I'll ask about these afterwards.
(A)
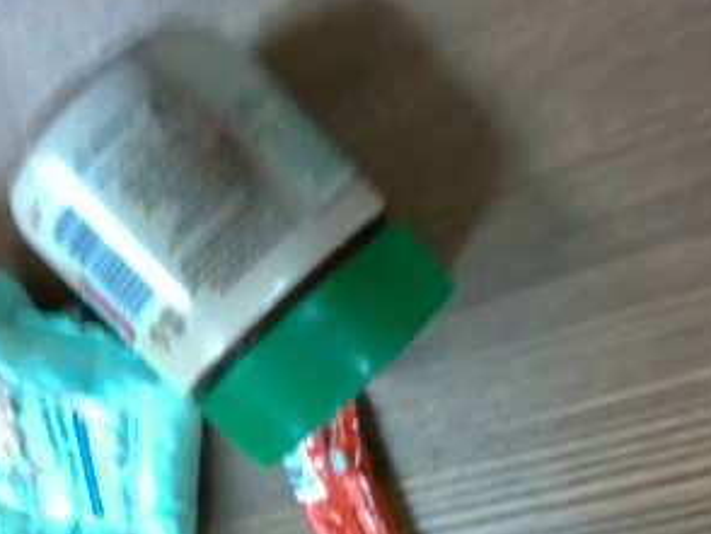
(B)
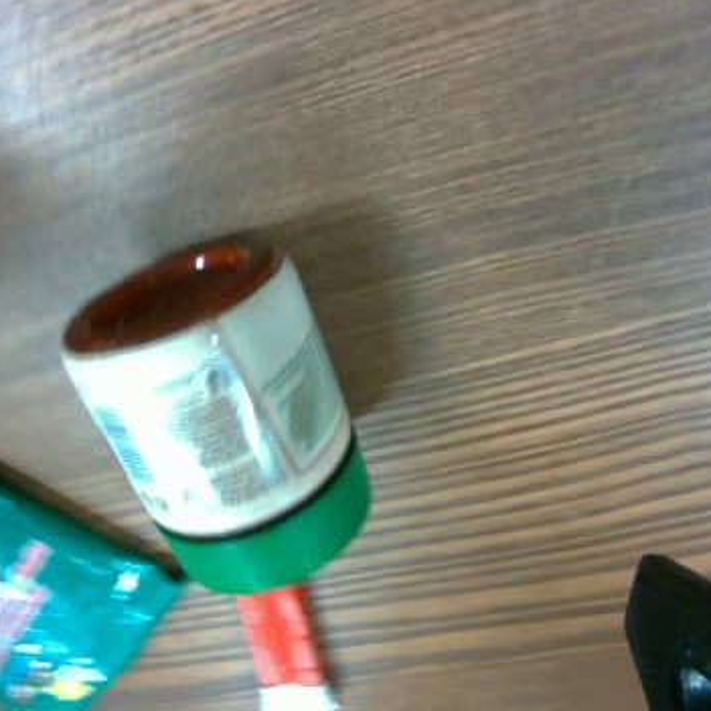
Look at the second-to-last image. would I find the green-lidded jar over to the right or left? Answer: left
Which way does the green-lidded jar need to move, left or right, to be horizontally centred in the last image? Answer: right
